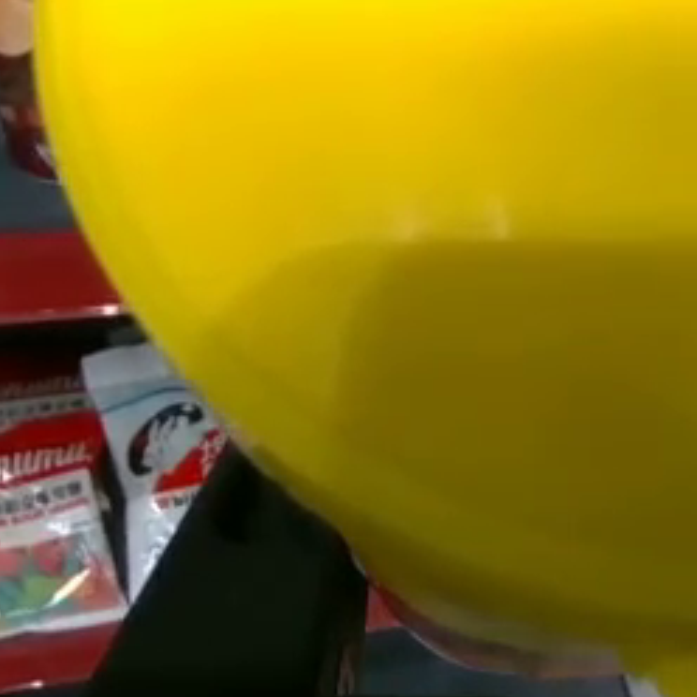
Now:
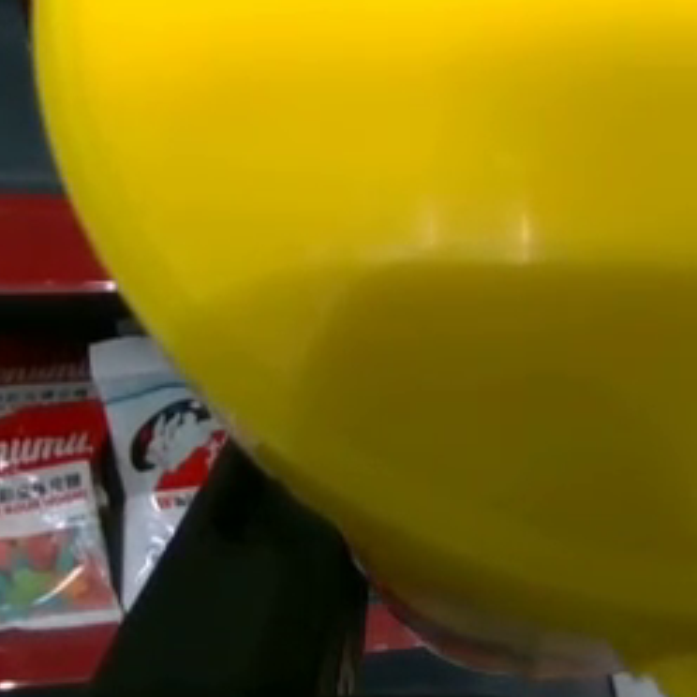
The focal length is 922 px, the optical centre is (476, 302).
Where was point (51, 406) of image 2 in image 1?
[50, 418]
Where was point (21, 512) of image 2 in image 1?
[26, 522]
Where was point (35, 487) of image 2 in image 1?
[38, 497]
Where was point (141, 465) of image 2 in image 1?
[139, 469]
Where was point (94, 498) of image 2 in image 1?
[95, 504]
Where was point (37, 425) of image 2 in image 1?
[37, 438]
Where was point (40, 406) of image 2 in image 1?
[39, 419]
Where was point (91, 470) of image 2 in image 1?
[91, 477]
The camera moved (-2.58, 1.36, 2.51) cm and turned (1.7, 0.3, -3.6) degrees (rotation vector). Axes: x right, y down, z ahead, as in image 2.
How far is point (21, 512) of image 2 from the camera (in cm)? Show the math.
Same point in image 1: (26, 522)
Lens distortion: small
Without the rotation = (26, 522) rotated by (-1.7, -0.3, 3.6) degrees = (3, 522)
Shift in x = 3 - 21 = -18 px
Pixels from centre = 3 - 476 = -473 px
Depth = (focal length * move right - pixels from centre * move ahead) / shift = (922 * (-2.58) - (-473) * 2.51) / (-18) = (-2378.76 - (-1187.23)) / (-18) = -1191.53 / (-18) = 66.2 cm
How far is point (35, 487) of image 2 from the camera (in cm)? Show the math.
Same point in image 1: (38, 497)
Lens distortion: small
Without the rotation = (38, 497) rotated by (-1.7, -0.3, 3.6) degrees = (17, 498)
Shift in x = 17 - 35 = -18 px
Pixels from centre = 17 - 476 = -459 px
Depth = (focal length * move right - pixels from centre * move ahead) / shift = (922 * (-2.58) - (-459) * 2.51) / (-18) = (-2378.76 - (-1152.09)) / (-18) = -1226.67 / (-18) = 68.1 cm
